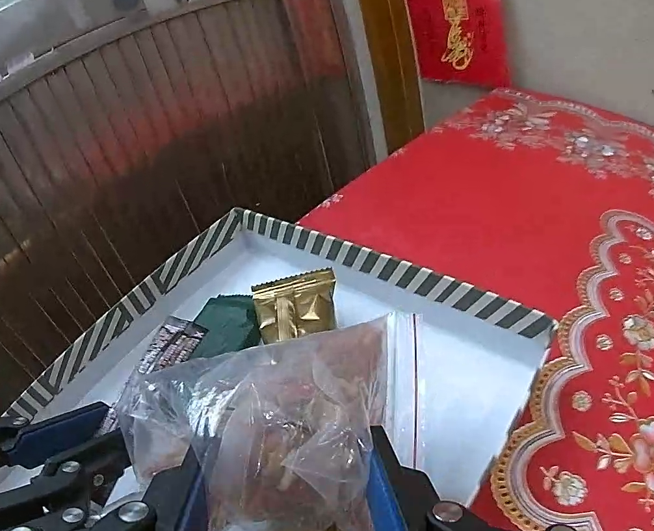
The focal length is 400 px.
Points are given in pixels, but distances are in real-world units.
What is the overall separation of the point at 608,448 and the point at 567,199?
0.22 m

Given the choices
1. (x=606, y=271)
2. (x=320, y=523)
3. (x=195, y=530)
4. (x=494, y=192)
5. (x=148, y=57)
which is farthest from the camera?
(x=148, y=57)

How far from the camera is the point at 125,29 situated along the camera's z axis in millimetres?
338

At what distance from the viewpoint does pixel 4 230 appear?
31.0cm

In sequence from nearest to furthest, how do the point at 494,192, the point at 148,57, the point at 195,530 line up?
the point at 195,530 → the point at 494,192 → the point at 148,57

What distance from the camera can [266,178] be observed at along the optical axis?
1.843ft

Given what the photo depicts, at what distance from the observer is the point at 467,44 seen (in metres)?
0.55

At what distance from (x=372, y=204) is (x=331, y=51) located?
0.38m

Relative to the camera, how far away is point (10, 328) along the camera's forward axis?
334mm

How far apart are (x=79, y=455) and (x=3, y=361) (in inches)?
13.64

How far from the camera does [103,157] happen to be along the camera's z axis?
0.38 meters

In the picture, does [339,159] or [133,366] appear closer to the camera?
[133,366]

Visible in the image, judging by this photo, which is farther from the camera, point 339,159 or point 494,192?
point 339,159

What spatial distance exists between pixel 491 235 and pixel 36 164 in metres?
0.42

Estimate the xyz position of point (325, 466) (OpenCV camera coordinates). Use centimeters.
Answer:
(0.0, 5.3, 9.7)

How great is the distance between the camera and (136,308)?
0.781 feet

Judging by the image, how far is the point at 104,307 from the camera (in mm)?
425

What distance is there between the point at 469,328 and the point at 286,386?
0.12 metres

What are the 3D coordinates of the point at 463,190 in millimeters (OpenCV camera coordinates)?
(115, -66, 324)

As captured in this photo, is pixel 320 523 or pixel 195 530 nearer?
pixel 195 530

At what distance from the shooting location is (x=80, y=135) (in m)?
0.35

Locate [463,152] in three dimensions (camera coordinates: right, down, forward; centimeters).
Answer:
(13.8, -11.7, 37.9)

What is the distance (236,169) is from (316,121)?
161mm
